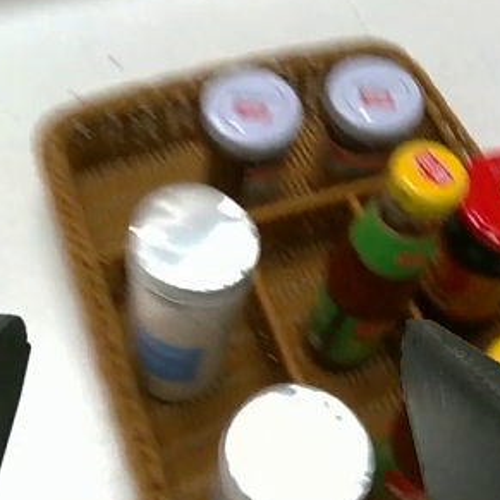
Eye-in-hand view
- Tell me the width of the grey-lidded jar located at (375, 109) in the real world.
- 62 mm
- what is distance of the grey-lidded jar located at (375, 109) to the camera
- 439 mm
